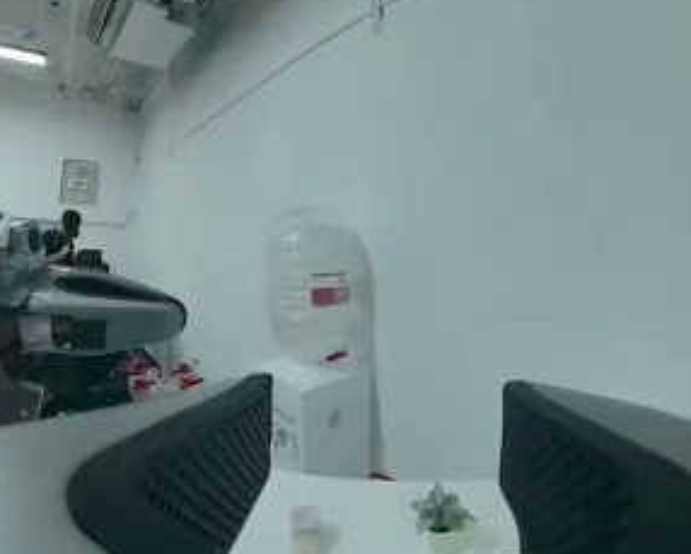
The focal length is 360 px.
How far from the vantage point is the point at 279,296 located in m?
1.163

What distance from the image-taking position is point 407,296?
1114 millimetres

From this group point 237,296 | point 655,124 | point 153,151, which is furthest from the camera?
point 153,151

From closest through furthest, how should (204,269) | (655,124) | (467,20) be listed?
1. (655,124)
2. (467,20)
3. (204,269)

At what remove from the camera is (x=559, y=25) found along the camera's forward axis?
2.215ft

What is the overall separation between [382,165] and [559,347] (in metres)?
0.763

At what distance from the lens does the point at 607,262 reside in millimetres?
677

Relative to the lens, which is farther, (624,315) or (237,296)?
(237,296)

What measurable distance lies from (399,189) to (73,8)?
3.119 meters

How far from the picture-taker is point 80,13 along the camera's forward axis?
7.596 ft

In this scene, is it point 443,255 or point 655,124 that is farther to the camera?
point 443,255

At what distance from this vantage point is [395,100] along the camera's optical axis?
1105 millimetres

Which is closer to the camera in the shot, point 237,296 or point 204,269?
point 237,296

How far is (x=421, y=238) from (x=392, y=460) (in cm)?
74.6

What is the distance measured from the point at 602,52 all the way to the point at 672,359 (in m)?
0.698

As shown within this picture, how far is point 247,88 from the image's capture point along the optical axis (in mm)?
1932

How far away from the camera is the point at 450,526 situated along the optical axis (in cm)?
50.2

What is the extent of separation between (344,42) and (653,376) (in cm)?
150.0

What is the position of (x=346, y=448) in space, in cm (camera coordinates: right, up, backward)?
(-0.3, -55.7, -117.3)

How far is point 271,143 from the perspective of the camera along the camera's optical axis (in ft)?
5.615

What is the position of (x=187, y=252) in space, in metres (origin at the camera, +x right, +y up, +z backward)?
(-1.186, 0.155, -2.678)

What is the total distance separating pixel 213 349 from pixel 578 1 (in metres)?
2.465

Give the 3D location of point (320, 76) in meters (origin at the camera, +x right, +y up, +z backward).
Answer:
(-0.124, 0.849, -1.414)
